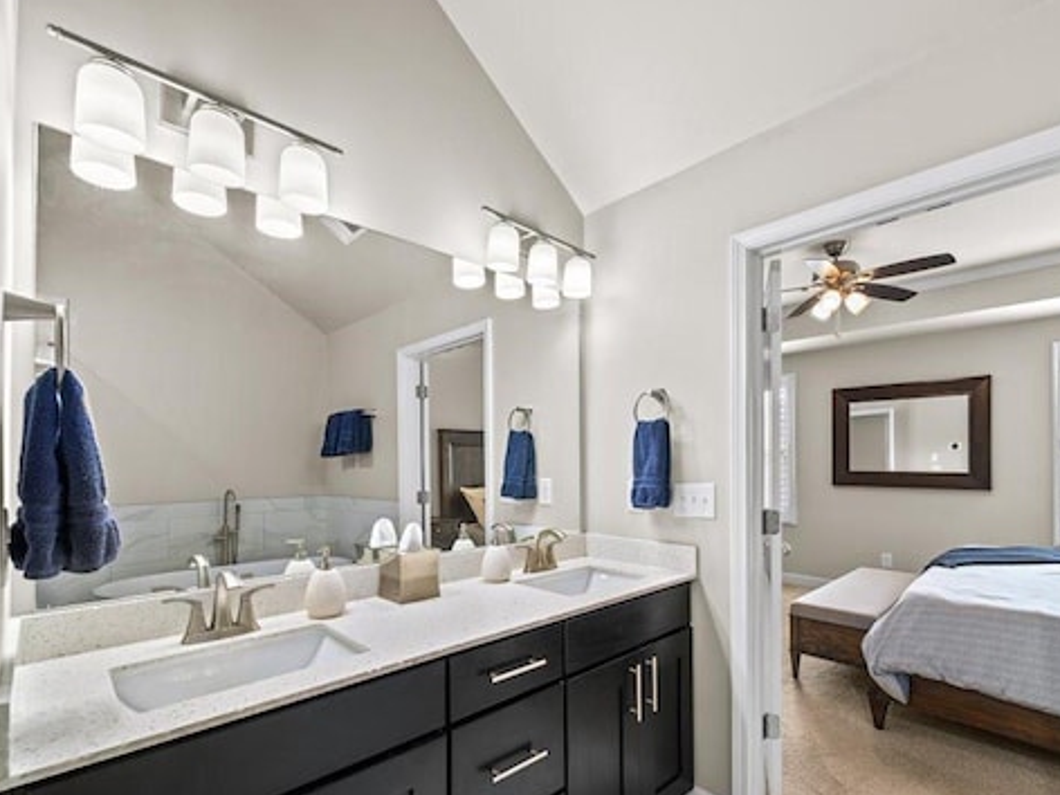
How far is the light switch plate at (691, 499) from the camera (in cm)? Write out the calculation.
Edge pixels: (671, 501), (716, 501)
Actual size ≈ 16.2 cm
Apparent size = 716 - 671 = 45 px
Focal length ≈ 560 px
Depth = focal length × actual size / apparent size = 560 × 16.2 / 45 = 201.6 cm
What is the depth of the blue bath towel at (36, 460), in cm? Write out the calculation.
Edge pixels: (41, 373), (40, 580)
Actual size ≈ 34.2 cm
Apparent size = √((41 - 40)² + (580 - 373)²) = 207 px
Depth = focal length × actual size / apparent size = 560 × 34.2 / 207 = 92.5 cm
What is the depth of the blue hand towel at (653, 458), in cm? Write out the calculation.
Edge pixels: (650, 418), (650, 510)
Actual size ≈ 33.6 cm
Apparent size = 510 - 418 = 92 px
Depth = focal length × actual size / apparent size = 560 × 33.6 / 92 = 204.5 cm
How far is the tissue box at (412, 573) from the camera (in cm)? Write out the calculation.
Edge pixels: (378, 576), (439, 576)
Actual size ≈ 18.5 cm
Apparent size = 439 - 378 = 61 px
Depth = focal length × actual size / apparent size = 560 × 18.5 / 61 = 169.8 cm
